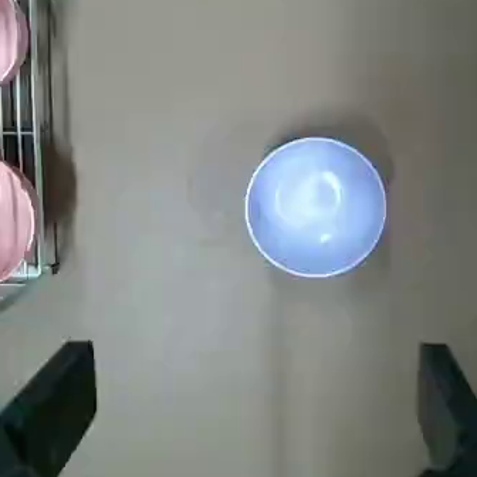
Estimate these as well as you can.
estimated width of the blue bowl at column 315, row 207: 0.138 m
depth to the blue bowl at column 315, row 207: 0.573 m
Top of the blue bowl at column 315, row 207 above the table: 0.047 m
